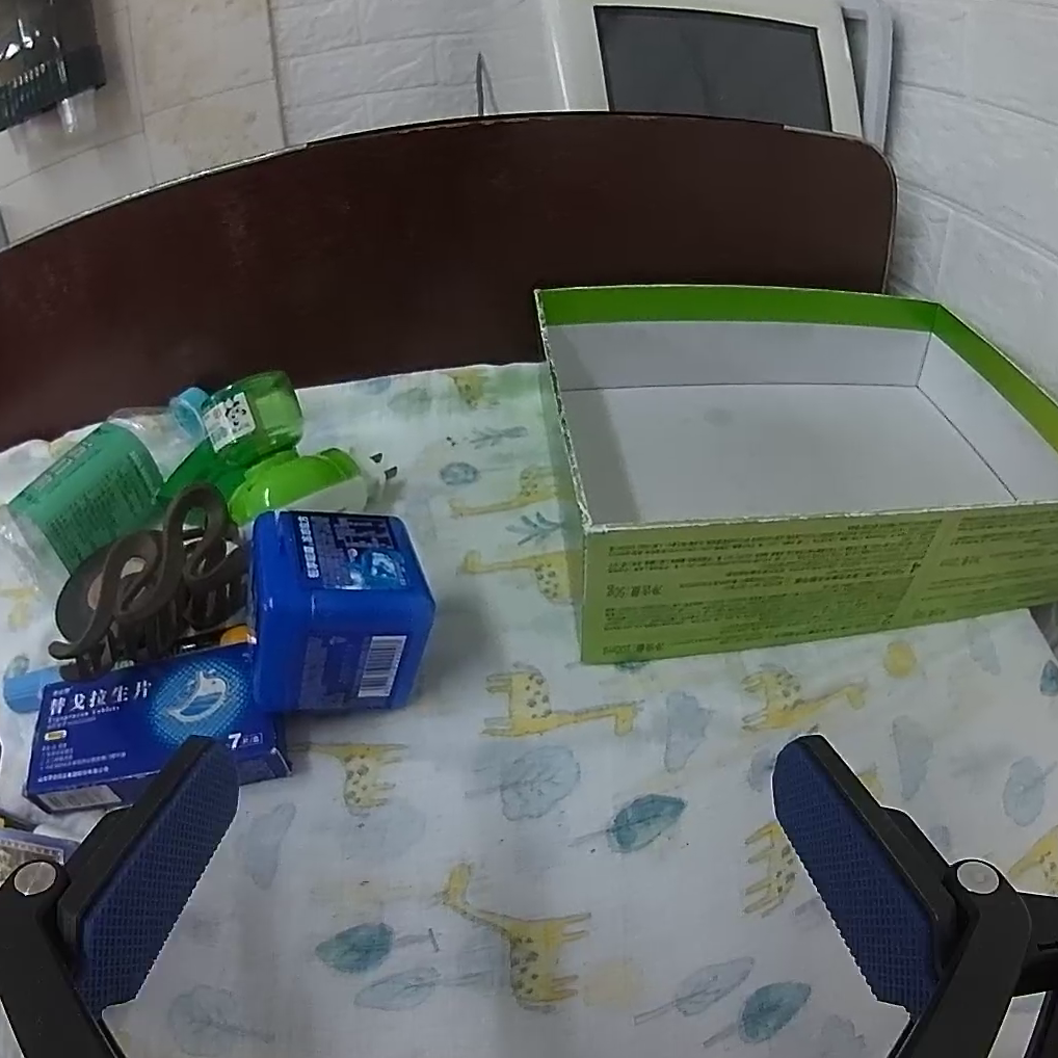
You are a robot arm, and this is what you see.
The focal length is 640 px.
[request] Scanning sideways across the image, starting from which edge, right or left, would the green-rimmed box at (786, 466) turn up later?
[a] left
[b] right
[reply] [a]
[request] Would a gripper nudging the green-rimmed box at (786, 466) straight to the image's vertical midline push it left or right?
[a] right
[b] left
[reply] [b]
